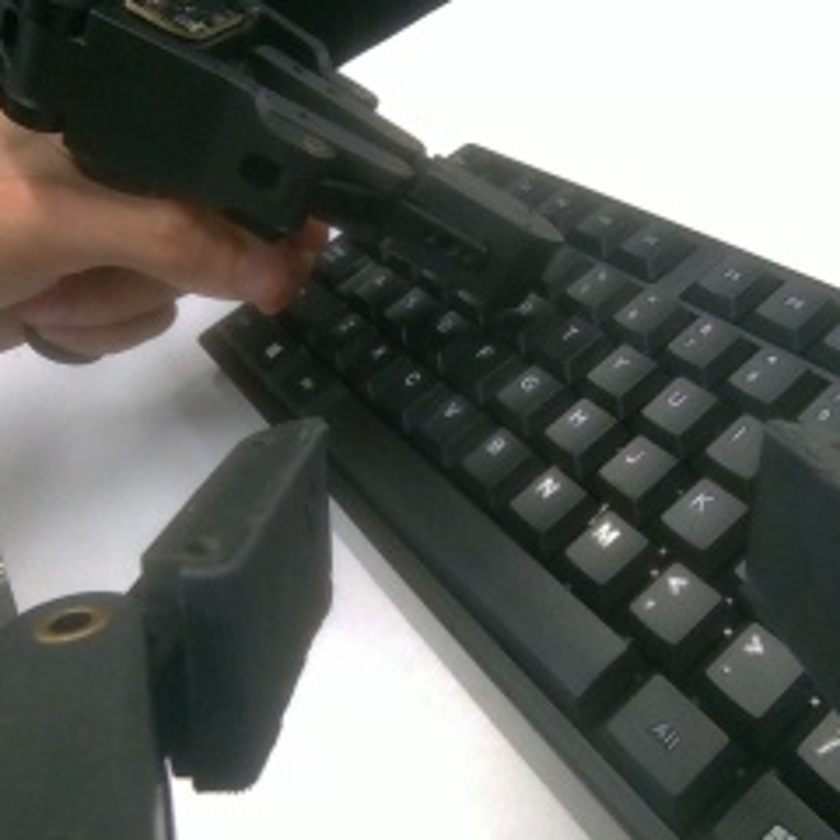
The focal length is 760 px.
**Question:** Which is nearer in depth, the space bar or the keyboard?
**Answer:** the space bar

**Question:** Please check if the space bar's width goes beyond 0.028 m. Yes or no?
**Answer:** no

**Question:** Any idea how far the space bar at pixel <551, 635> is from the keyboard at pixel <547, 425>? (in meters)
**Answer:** about 0.057 m

